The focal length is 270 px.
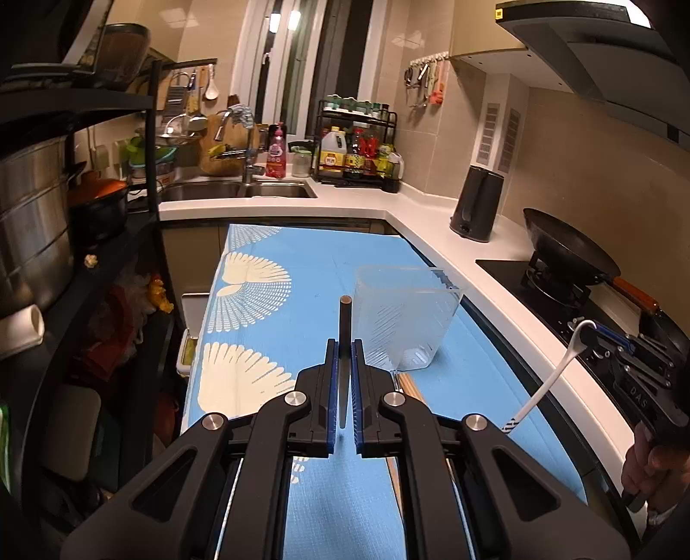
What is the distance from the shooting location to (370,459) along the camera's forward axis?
0.26m

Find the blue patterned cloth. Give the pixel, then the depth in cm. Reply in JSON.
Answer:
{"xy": [268, 336], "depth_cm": 40.4}

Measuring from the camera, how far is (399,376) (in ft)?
1.22

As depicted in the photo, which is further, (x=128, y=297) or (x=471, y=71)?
(x=471, y=71)

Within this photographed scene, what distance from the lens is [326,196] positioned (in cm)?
98.9

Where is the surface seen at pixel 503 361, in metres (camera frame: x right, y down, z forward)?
(0.300, 0.154, 0.425)

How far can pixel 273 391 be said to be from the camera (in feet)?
1.06

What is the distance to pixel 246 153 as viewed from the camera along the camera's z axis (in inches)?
41.16

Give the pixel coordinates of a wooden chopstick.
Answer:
(344, 328)

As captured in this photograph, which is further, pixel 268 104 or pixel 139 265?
pixel 268 104

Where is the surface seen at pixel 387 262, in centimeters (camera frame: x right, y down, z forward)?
(10.8, -4.5, 66.9)

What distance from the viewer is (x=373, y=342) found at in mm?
345

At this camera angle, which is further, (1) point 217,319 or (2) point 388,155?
(2) point 388,155

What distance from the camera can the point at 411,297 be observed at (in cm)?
31.2

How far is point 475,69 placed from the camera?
77.6cm

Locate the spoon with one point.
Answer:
(548, 384)

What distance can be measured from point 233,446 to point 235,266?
54.6cm

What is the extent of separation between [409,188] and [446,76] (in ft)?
1.84

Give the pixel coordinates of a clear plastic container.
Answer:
[406,317]

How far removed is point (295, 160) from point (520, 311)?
1.20m

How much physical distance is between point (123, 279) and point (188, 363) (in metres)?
0.39
